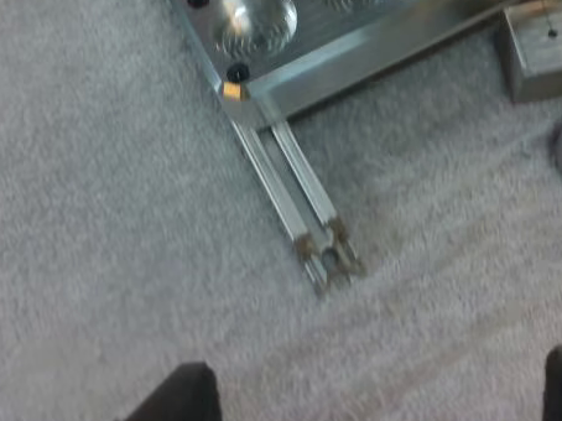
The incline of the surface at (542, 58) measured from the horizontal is 1 deg.
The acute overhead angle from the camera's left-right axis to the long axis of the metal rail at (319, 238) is 65 deg.
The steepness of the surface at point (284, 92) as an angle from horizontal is 85 deg.
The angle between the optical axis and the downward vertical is 22 deg.
